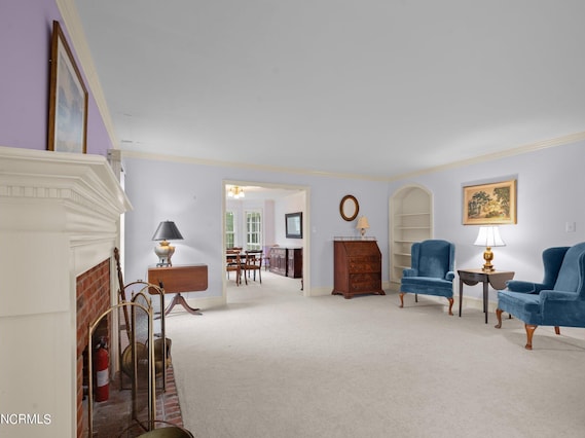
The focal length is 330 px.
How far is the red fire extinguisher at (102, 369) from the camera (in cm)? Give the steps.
Endpoints: (101, 337), (101, 402)
True span ≈ 37.8 cm
Span in pixels = 402 - 337 = 65 px
Depth = focal length × true span / span in pixels = 330 × 37.8 / 65 = 191.9 cm
